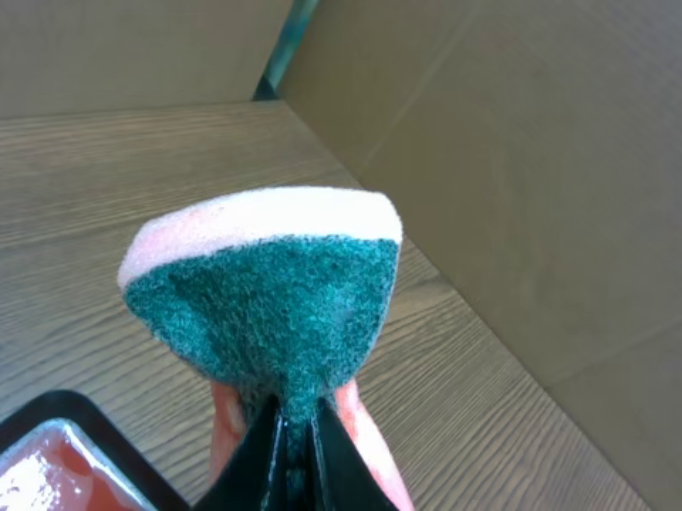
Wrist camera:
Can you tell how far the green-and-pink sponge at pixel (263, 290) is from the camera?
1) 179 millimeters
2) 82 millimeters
2) 82 millimeters
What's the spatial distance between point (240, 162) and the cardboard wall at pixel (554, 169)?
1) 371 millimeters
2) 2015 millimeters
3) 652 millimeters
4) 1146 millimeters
1) 371 millimeters
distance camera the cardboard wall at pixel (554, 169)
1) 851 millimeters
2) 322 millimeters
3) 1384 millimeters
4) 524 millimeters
4) 524 millimeters
